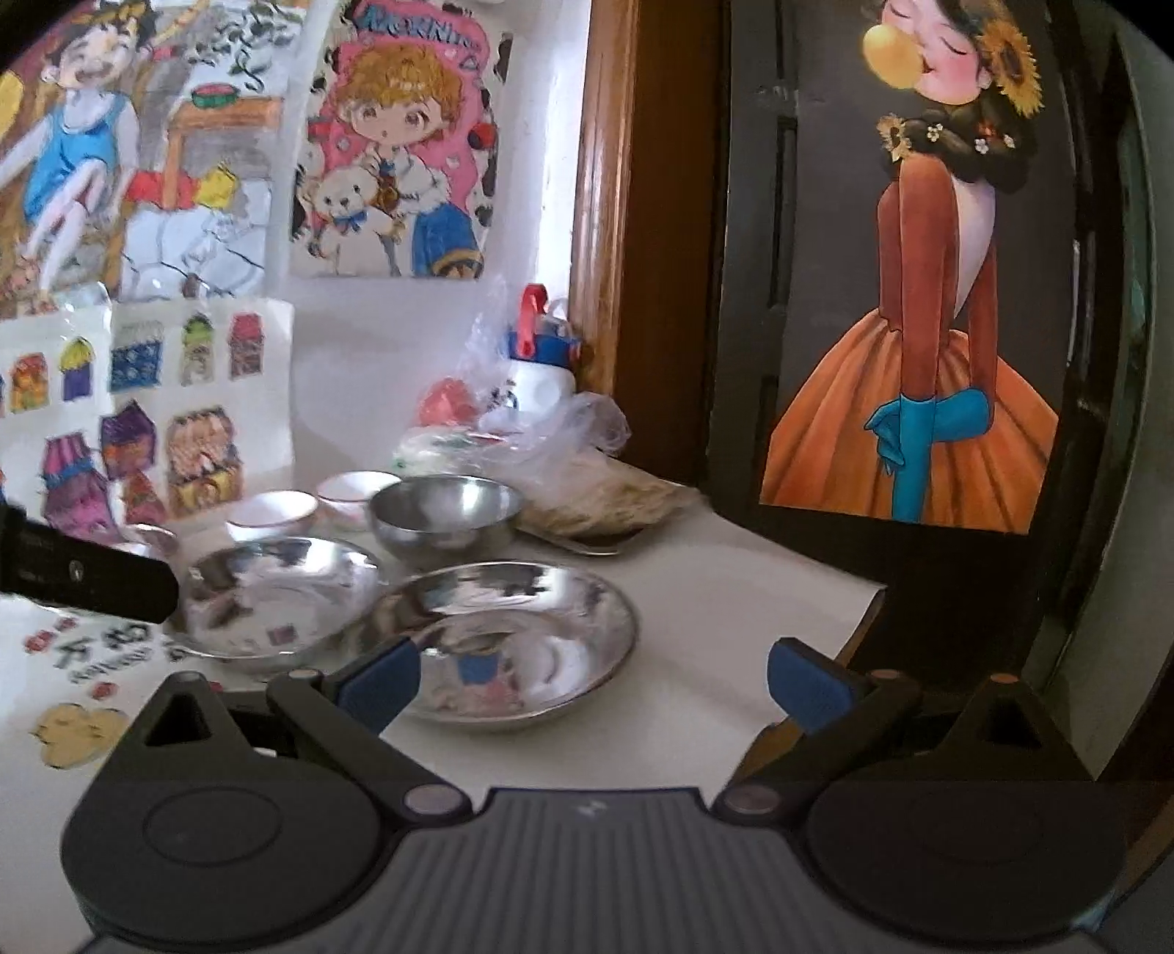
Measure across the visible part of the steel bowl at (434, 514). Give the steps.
Physical size ≈ 11.6 cm
Edge pixels: (372, 530), (520, 511)
Size in pixels = √((520 − 372)² + (530 − 511)²) = 149 px
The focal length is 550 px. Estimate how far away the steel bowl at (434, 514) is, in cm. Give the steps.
Distance = focal length × physical size ÷ size in pixels = 550 × 11.6 ÷ 149 = 42.8 cm
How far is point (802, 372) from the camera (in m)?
0.798
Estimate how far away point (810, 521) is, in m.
0.885
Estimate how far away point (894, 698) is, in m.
0.074
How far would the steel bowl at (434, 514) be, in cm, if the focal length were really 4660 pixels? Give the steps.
Distance = focal length × physical size ÷ size in pixels = 4660 × 11.6 ÷ 149 = 362.8 cm
